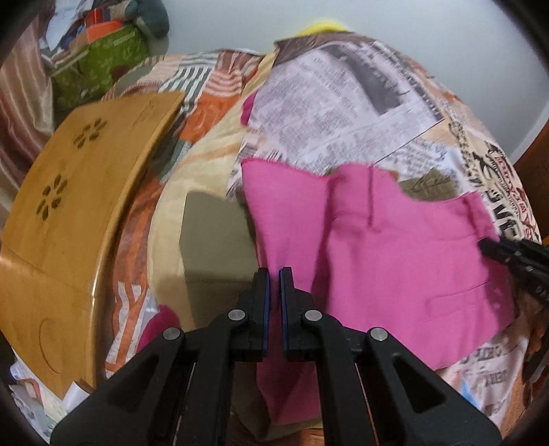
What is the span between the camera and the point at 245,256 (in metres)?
0.129

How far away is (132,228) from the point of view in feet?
0.698

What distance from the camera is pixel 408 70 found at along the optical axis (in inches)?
10.16

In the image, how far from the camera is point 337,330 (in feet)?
0.214

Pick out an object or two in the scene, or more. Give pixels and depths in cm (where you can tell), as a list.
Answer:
- newspaper-print sheet (336, 103): 23.7 cm
- wooden lap table (69, 220)
- pink pants (394, 261): 11.4 cm

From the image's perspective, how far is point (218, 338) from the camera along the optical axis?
0.202 feet

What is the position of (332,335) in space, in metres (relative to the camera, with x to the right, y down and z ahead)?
(0.020, 0.040, 0.063)

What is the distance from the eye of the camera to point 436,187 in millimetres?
192

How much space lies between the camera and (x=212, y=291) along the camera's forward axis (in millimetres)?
113

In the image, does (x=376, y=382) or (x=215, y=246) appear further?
(x=215, y=246)

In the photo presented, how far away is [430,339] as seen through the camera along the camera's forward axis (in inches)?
3.69

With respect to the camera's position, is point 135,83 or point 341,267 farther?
point 135,83

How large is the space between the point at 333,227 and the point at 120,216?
0.224 m

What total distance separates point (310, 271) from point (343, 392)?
0.083 meters

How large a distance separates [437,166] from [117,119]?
526 mm

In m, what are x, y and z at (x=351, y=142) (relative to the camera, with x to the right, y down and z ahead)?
(0.086, -0.089, 0.217)

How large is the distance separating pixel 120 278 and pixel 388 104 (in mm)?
422
